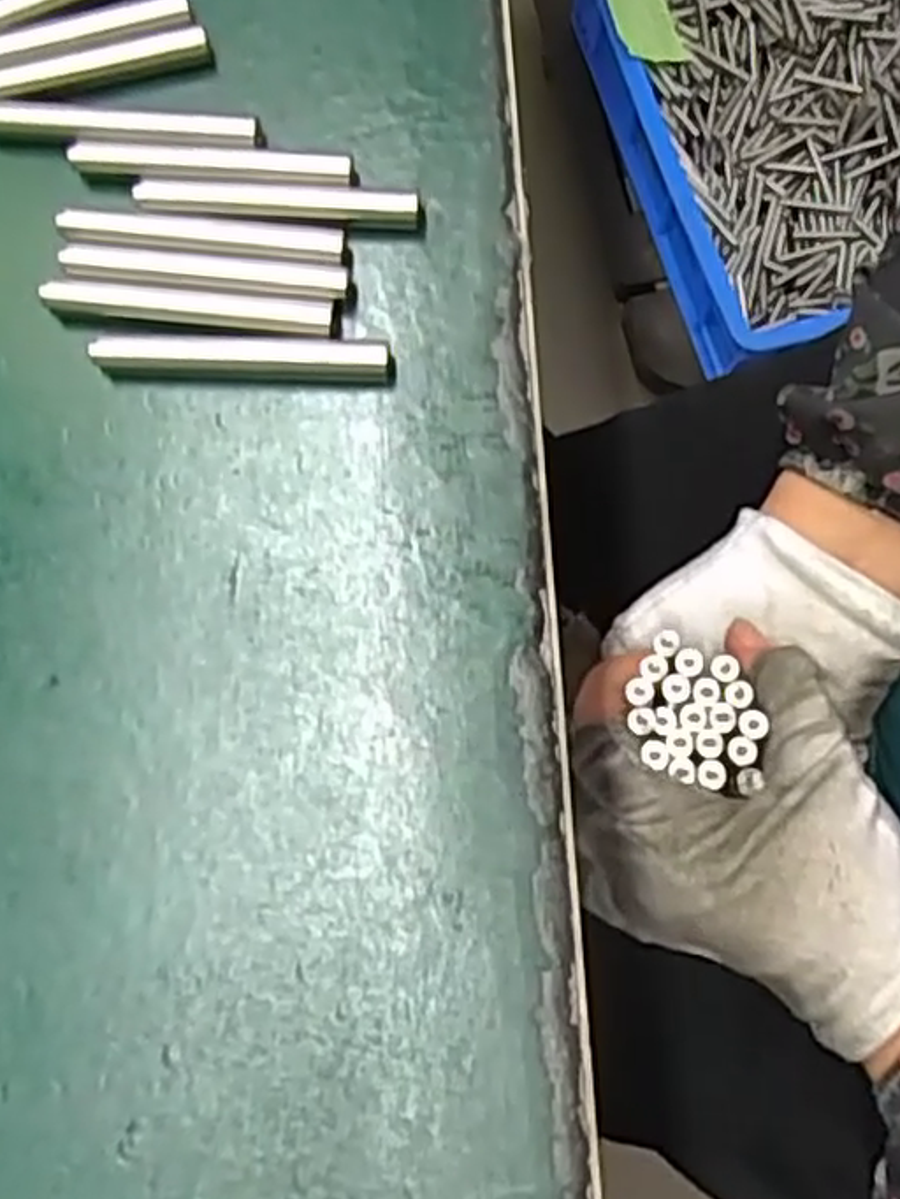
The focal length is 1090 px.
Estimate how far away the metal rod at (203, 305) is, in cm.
21.3
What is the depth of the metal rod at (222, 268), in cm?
21.5
